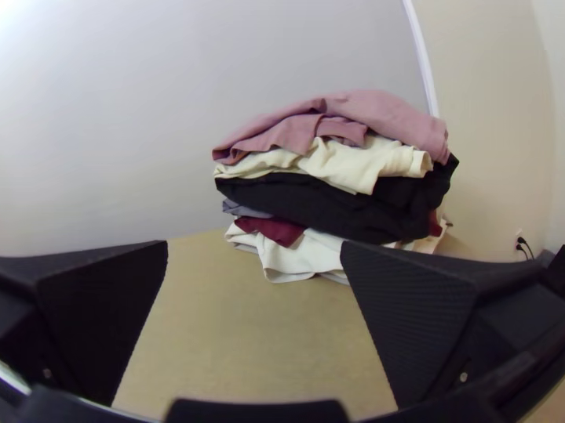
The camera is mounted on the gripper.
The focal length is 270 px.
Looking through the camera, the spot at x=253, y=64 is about 0.546 metres away.
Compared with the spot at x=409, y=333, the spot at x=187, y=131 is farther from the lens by 0.512 metres.
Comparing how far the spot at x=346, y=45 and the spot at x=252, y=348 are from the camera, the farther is the spot at x=346, y=45.
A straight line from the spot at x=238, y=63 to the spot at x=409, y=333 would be 0.615 metres long.
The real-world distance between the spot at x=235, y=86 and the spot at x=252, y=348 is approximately 0.530 metres.
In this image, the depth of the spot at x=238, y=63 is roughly 0.539 metres.
